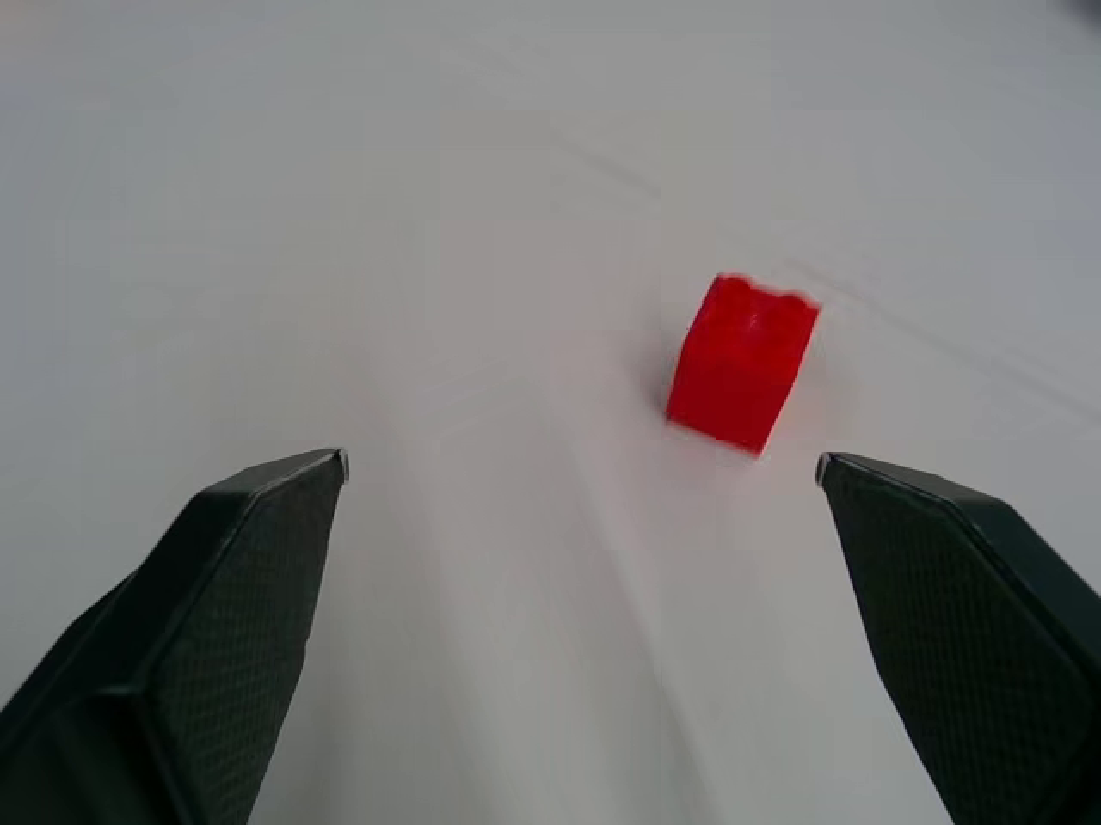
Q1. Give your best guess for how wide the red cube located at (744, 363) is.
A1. 3.1 centimeters.

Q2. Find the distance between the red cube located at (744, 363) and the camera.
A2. 18.7 centimeters.

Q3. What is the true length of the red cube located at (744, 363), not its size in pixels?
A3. 4.6 centimeters.

